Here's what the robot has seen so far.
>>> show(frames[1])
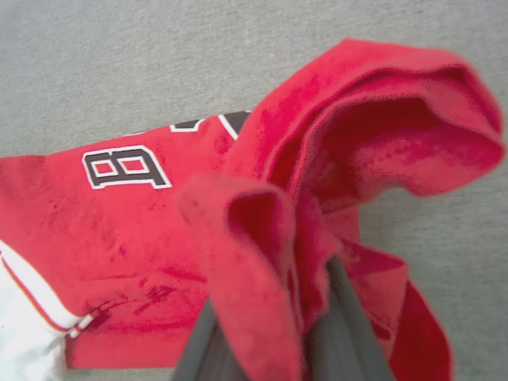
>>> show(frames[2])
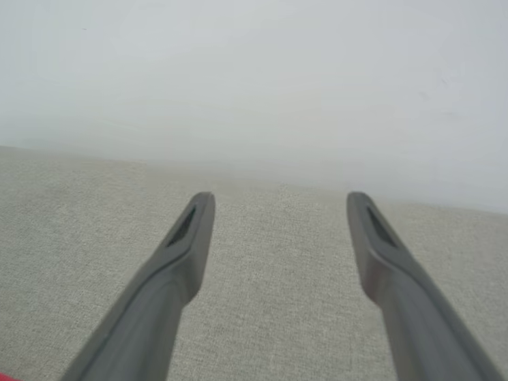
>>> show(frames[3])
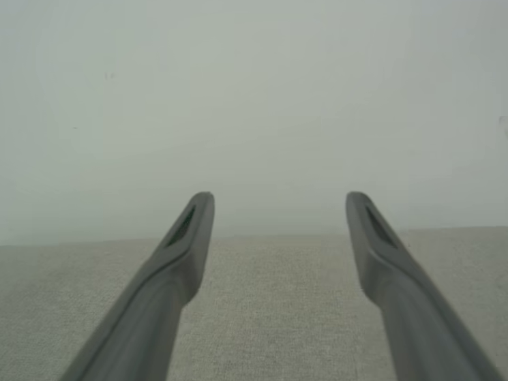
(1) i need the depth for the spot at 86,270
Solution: 46.6 centimeters
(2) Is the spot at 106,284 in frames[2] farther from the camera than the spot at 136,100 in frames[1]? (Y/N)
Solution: Y
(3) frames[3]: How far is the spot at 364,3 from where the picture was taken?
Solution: 50.8 centimeters
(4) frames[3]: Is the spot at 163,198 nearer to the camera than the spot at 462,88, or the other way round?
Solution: the spot at 462,88
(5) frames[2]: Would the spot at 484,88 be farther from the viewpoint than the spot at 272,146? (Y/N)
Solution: N
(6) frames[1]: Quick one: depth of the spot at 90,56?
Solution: 28.6 centimeters
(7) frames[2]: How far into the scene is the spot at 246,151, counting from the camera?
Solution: 64.9 centimeters
